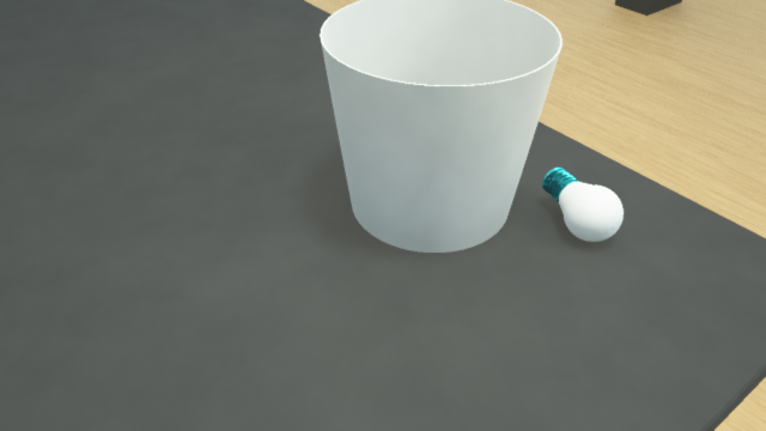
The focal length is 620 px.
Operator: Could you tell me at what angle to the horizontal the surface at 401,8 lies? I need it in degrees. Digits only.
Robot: 84
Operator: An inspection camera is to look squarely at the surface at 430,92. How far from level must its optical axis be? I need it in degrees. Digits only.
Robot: 6
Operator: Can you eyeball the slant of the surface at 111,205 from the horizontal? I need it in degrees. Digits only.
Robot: 0
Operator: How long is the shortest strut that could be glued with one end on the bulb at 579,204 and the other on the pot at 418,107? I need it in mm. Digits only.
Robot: 24
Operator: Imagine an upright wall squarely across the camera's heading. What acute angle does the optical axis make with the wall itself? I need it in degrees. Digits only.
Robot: 51
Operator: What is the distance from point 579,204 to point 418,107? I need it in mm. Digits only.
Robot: 176
